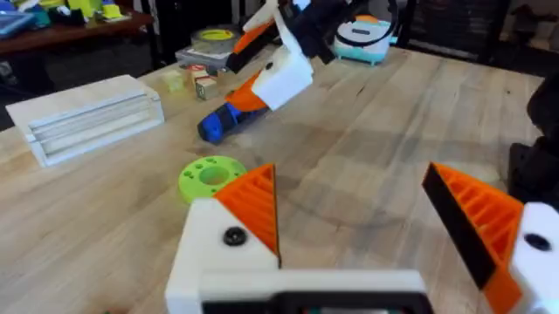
Q: camera to the spot at (424, 126) distance pls
A) 29.2 centimeters B) 56.2 centimeters C) 108.2 centimeters D) 15.2 centimeters
A: B)
Q: Estimate how far the spot at (551, 105) lies from the spot at (21, 179) in the physical scene.
A) 64.9 centimeters B) 44.4 centimeters
A: A)
Q: The spot at (221, 80) and the spot at (407, 44): which one is nearer to the camera?
A) the spot at (407, 44) B) the spot at (221, 80)
A: B)
Q: Does the spot at (551, 105) appear deeper in the image than the spot at (21, 179)?
A) Yes B) No
A: B)
